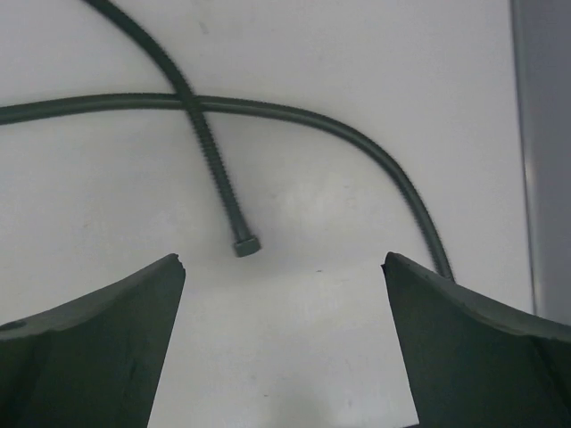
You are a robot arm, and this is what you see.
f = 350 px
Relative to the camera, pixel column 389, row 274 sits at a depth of 5.6 inches.
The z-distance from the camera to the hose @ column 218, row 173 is 11.5 inches.
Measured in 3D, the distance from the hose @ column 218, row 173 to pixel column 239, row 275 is 3.7 inches.
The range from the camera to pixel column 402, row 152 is 12.8 inches.
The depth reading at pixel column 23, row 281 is 11.8 inches.
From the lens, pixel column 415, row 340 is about 4.5 inches away.
